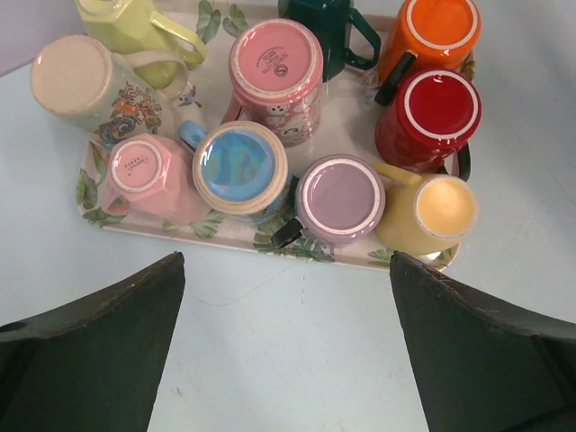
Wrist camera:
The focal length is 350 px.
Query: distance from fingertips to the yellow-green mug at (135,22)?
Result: about 0.333 metres
